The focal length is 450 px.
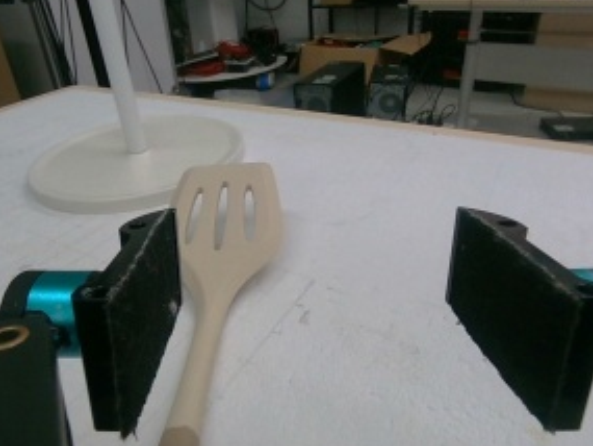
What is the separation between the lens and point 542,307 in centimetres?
7.3

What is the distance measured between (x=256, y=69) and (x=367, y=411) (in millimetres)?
3082

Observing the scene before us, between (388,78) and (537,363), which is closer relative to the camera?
(537,363)

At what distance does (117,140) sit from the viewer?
0.468 meters

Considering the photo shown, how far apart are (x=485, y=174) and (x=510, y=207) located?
2.17 inches

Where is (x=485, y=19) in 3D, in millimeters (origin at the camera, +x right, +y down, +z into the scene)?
(892, -960, 2185)

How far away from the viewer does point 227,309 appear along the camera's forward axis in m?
0.249

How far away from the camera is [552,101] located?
2205 millimetres

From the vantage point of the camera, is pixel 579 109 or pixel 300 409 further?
pixel 579 109

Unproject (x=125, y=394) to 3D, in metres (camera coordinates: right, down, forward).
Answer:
(-0.027, 0.027, 0.069)

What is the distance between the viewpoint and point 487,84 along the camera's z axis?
2566 mm

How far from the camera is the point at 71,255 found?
0.309 metres

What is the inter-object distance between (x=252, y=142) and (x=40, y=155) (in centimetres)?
23.5

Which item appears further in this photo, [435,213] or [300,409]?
[435,213]

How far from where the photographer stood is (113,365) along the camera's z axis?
6.6 centimetres

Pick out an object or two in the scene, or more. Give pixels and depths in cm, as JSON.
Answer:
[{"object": "spatula", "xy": [219, 244], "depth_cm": 28.7}]

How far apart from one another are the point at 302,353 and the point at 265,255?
70 millimetres

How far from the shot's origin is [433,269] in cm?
27.8
